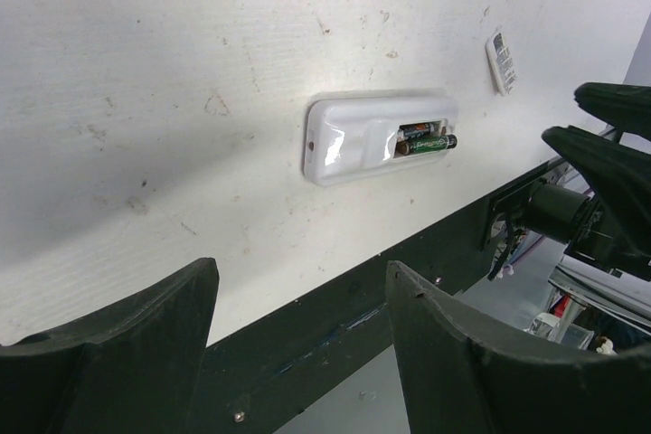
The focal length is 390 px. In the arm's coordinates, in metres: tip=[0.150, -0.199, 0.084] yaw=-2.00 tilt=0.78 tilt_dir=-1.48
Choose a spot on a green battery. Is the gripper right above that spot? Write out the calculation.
Green battery: pixel (419, 145)
Where the gripper would land: (206, 196)
Gap right in the picture ≈ 0.142 m
Gap up in the picture ≈ 0.003 m
Picture right, in the arm's axes = (cos(yaw), sin(yaw)) = (cos(-2.00), sin(-2.00)) = (-0.416, -0.909)
Picture up, in the arm's axes = (-sin(yaw), cos(yaw)) = (0.909, -0.416)
Move = gap right * picture right + gap up * picture up = 0.142 * (-0.416, -0.909) + 0.003 * (0.909, -0.416) = (-0.056, -0.130) m
New position = tip + move = (0.150, -0.199) + (-0.056, -0.130) = (0.094, -0.329) m
Length of the move = sqrt((-0.056)^2 + (-0.130)^2) = 0.142 m
Lined up (within 0.02 m)? 0.142 >= 0.02, so no
